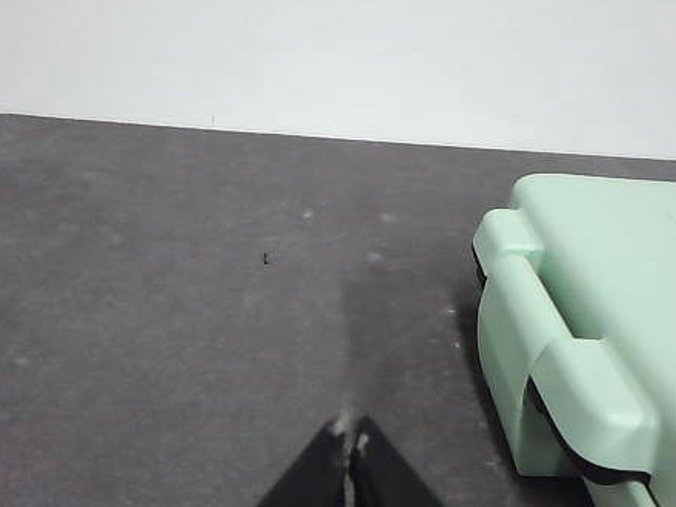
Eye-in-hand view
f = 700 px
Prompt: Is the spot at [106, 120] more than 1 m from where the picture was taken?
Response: No

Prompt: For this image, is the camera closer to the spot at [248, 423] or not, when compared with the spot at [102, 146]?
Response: Yes

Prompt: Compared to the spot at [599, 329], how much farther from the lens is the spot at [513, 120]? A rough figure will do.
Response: It's 0.46 m deeper.

